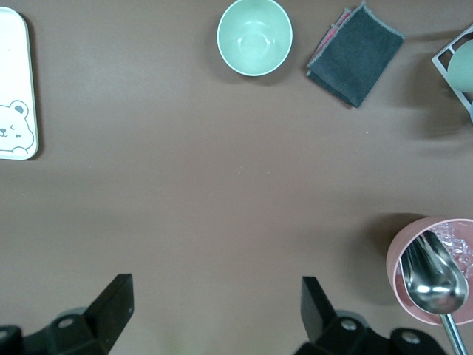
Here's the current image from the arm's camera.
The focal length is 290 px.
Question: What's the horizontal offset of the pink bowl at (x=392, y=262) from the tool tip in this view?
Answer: For the pink bowl at (x=392, y=262): 285 mm to the right.

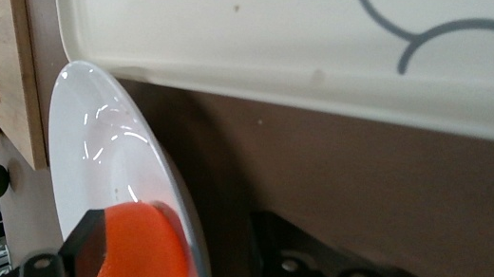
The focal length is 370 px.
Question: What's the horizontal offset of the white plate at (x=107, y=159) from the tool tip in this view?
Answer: For the white plate at (x=107, y=159): 54 mm to the left.

